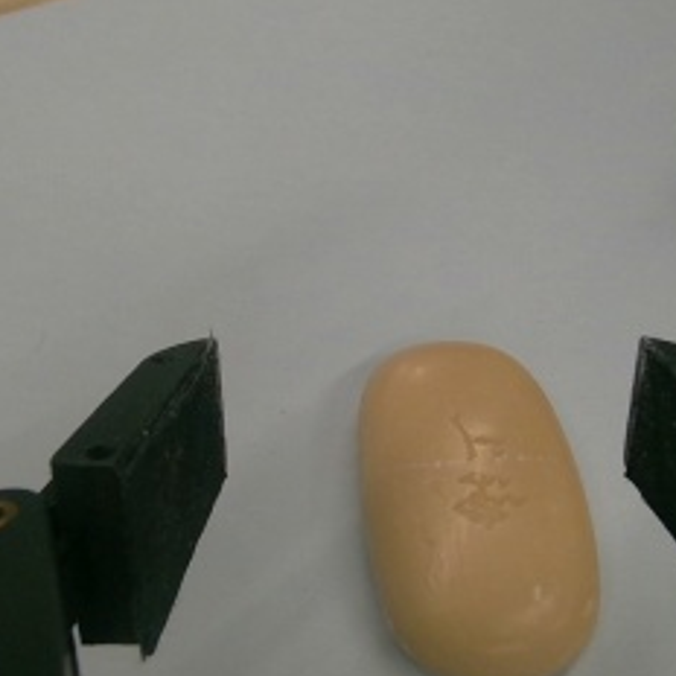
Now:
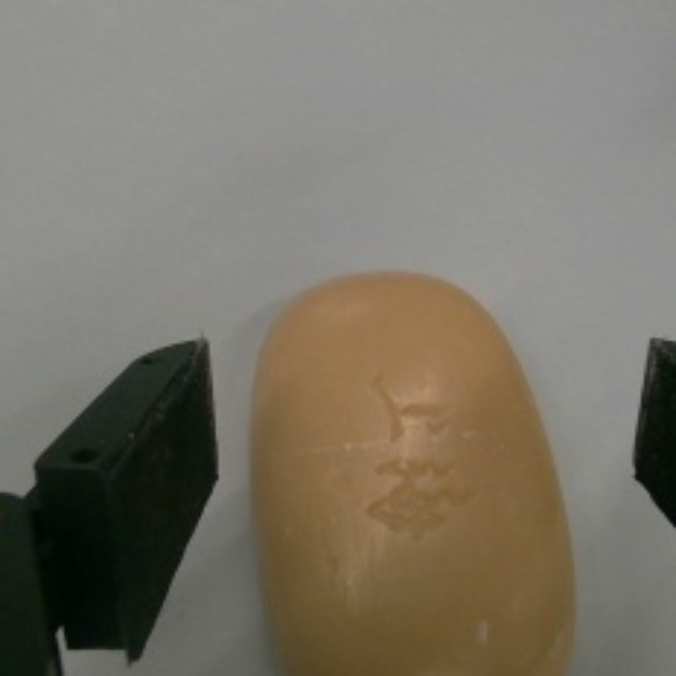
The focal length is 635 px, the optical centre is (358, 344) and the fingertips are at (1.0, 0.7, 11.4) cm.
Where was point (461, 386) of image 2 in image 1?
[515, 424]
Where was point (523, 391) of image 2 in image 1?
[558, 430]
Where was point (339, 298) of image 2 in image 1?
[419, 358]
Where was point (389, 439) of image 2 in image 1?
[466, 459]
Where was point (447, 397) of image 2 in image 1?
[505, 432]
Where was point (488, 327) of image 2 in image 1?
[531, 383]
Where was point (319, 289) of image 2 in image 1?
[402, 351]
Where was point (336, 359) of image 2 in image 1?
[424, 402]
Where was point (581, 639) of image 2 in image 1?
[605, 614]
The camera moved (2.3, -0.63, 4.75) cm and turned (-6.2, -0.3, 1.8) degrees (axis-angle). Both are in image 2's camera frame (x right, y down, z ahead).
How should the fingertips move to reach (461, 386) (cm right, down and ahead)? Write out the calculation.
In image 1: (515, 424)
Lens distortion: small
Corrected for the turn = (515, 424) rotated by (6.2, 0.3, -1.8) degrees = (519, 350)
Disparity in x = 519 - 461 = 58 px
Pixels from centre = 519 - 358 = 161 px
Depth = (focal length * move right - pixels from centre * move ahead) / disparity = (635 * 2.3 - 161 * 4.75) / 58 = (1460.5 - 764.75) / 58 = 695.75 / 58 = 12.0 cm
Right of the camera = (x - centre x) * depth / focal length = (461 - 358) * 12.0 / 635 = 1.9 cm
Down from the camera = (y - centre y) * depth / focal length = (386 - 344) * 12.0 / 635 = 0.8 cm
Offset = (right, down, depth) - fingertips = (1.9, 0.8, 12.0) - (1.0, 0.7, 11.4) = (0.9, 0.1, 0.6) cm
Is that point where the fingertips would close? maybe
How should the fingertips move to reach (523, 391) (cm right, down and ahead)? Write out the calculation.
In image 1: (558, 430)
Lens distortion: small
Corrected for the turn = (558, 430) rotated by (6.2, 0.3, -1.8) degrees = (562, 355)
Disparity in x = 562 - 523 = 39 px
Pixels from centre = 562 - 358 = 204 px
Depth = (focal length * move right - pixels from centre * move ahead) / disparity = (635 * 2.3 - 204 * 4.75) / 39 = (1460.5 - 969) / 39 = 491.5 / 39 = 12.6 cm
Right of the camera = (x - centre x) * depth / focal length = (523 - 358) * 12.6 / 635 = 3.3 cm
Down from the camera = (y - centre y) * depth / focal length = (391 - 344) * 12.6 / 635 = 0.9 cm
Offset = (right, down, depth) - fingertips = (3.3, 0.9, 12.6) - (1.0, 0.7, 11.4) = (2.3, 0.2, 1.2) cm
Is that point where the fingertips would close? maybe
